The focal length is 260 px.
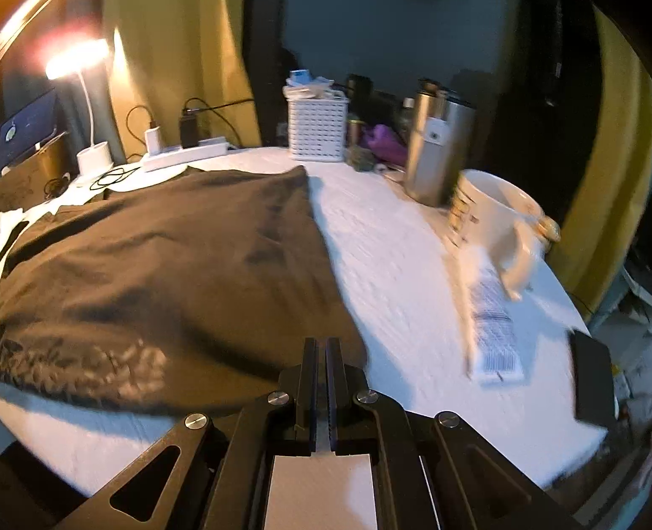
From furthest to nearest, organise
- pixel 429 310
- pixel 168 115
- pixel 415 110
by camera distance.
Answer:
pixel 168 115 → pixel 415 110 → pixel 429 310

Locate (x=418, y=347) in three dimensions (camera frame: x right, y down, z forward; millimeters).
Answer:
(67, 59, 170)

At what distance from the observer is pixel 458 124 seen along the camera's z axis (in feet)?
0.790

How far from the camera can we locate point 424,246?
0.850 ft

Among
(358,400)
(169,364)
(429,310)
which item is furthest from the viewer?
(429,310)

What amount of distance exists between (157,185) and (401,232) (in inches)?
14.57

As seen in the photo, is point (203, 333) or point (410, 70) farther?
point (410, 70)

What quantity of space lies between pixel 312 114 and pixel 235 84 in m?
0.175

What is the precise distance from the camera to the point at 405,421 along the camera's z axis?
6.2 cm

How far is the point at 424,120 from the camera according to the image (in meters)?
0.256

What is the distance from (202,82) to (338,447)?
600 mm

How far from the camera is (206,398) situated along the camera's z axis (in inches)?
4.96

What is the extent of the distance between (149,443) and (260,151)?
1.660ft

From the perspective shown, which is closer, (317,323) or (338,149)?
(317,323)

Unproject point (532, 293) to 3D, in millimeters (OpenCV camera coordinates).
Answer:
(226, 27, 213)

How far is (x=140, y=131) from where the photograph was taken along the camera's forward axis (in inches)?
16.05

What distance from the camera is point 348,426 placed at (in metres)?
0.066

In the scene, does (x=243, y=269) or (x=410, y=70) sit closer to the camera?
(x=243, y=269)

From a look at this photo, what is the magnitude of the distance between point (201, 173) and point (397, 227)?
0.966 ft

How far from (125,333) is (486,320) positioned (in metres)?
0.281

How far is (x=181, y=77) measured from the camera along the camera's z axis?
359 mm

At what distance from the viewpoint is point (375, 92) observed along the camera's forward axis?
58.7 cm

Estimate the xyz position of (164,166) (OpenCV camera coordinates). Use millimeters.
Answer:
(-325, -204, 419)
